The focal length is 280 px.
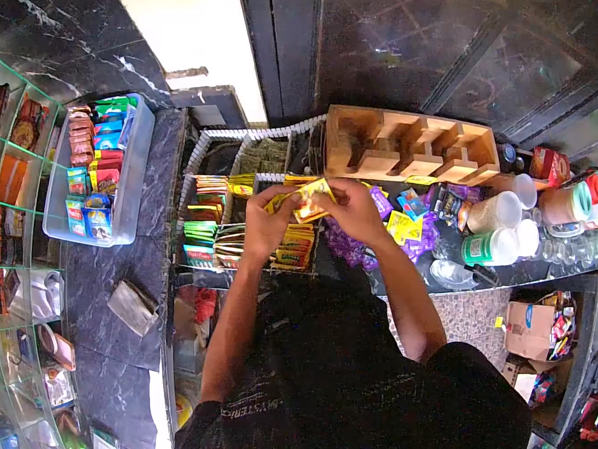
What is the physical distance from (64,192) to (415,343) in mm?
818

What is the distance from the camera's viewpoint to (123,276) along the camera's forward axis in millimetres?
502

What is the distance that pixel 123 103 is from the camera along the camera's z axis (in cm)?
46.8

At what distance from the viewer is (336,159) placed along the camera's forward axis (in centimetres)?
66.6

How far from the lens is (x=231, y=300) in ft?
1.351

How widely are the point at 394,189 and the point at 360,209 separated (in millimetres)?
339

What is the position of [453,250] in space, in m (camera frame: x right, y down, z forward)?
(0.447, 0.080, 0.708)

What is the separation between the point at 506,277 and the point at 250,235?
2.667 feet

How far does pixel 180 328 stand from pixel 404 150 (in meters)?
1.131

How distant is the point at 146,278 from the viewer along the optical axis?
502 millimetres

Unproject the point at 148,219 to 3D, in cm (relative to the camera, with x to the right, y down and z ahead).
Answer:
(-31.5, -0.6, 51.7)

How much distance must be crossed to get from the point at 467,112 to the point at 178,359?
144.1 centimetres

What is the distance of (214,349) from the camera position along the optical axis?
0.391 m

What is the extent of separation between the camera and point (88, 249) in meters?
0.510

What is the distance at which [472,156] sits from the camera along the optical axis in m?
0.658

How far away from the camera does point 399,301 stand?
0.425 metres

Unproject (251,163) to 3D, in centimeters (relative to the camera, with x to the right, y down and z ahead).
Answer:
(-11.8, -15.1, 67.4)
